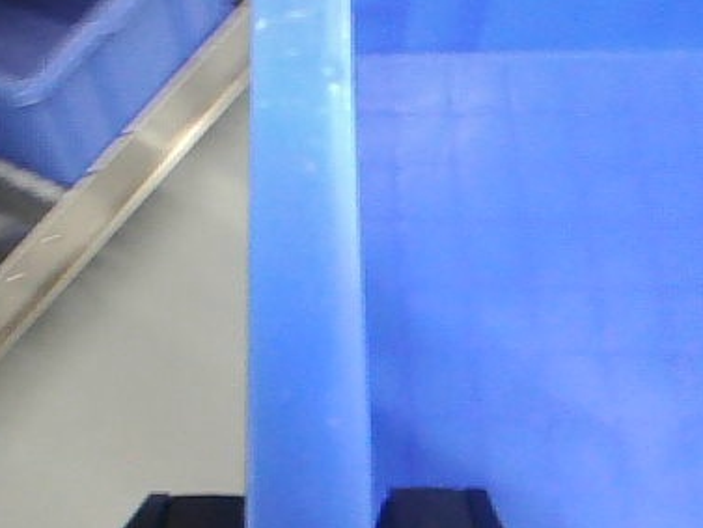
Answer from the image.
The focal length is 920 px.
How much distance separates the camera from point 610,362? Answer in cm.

27.8

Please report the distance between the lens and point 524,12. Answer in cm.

33.0

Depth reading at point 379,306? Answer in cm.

32.5

